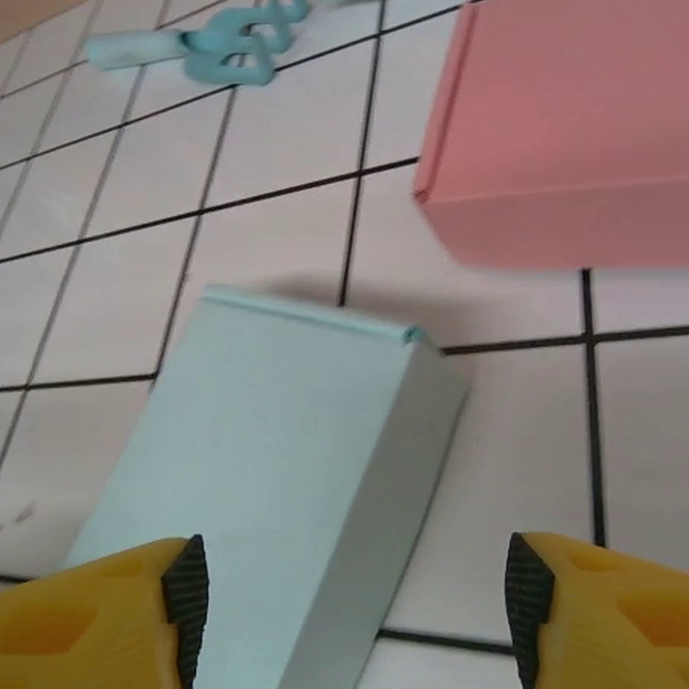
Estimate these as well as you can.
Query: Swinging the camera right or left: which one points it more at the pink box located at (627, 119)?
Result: right
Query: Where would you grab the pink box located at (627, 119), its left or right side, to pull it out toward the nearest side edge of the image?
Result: right
